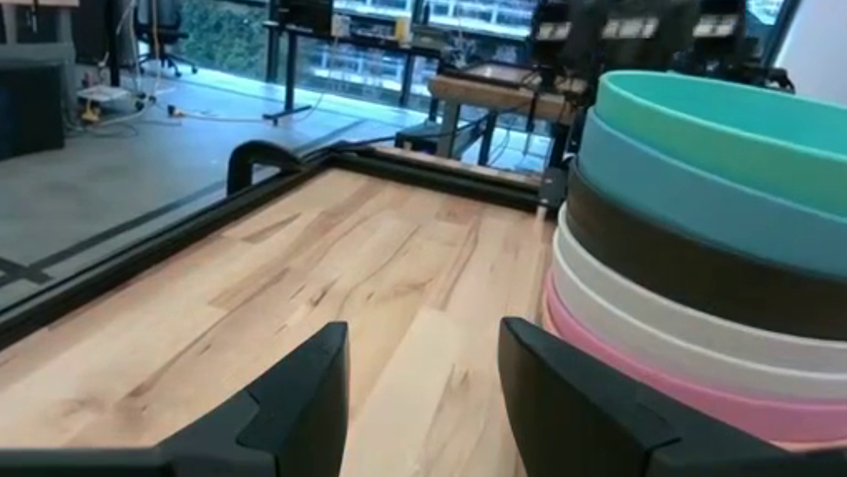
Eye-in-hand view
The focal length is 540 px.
shift to point the gripper at the pink bowl at (807, 421) - right by 5.3 inches; down by 2.3 inches
the turquoise bowl at (816, 175) from gripper fingertips - 5.0 inches
remaining gripper advance to the pink bowl at (807, 421) - 2.0 inches
